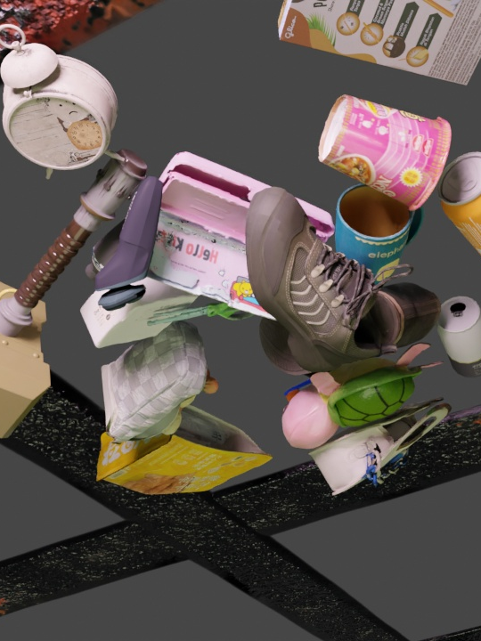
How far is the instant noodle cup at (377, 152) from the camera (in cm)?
81.9
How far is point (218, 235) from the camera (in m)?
0.873
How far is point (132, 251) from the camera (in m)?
0.805
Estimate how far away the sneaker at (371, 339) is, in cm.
103.2
